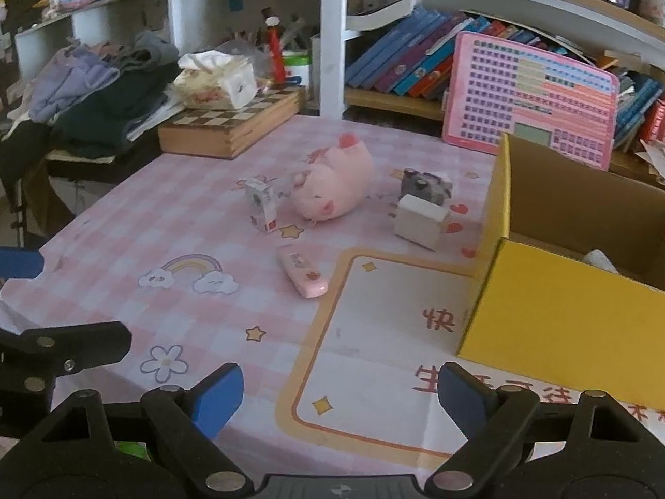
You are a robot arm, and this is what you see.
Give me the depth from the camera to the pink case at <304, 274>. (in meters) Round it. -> about 0.34 m
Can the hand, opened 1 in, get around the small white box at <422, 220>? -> no
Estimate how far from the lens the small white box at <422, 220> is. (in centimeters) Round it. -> about 39 cm
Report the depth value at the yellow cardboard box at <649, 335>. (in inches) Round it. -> about 8 in
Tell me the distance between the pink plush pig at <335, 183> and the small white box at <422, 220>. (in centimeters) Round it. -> about 10 cm
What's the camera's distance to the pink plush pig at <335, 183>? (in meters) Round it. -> about 0.40 m
